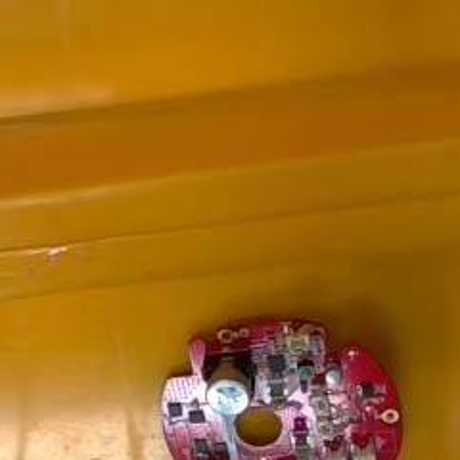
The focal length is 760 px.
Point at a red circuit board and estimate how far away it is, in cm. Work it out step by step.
Location: (332, 420)
Edges: (163, 422), (401, 422)
Apparent span = 401 − 163 = 238 px
Physical span ≈ 9.0 cm
Distance from the camera = focal length × physical span / apparent span = 760 × 9.0 / 238 = 28.7 cm
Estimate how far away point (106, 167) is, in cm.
20.9
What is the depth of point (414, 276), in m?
0.28
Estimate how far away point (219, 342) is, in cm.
28.0
